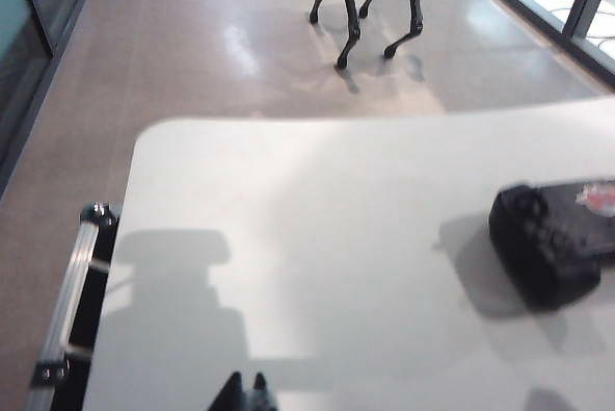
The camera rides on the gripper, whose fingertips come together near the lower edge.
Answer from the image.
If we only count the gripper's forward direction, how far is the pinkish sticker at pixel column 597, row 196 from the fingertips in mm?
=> 294 mm
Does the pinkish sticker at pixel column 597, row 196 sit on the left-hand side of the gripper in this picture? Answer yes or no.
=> no
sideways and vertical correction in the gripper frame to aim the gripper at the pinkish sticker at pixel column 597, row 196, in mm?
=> right 268 mm / down 112 mm
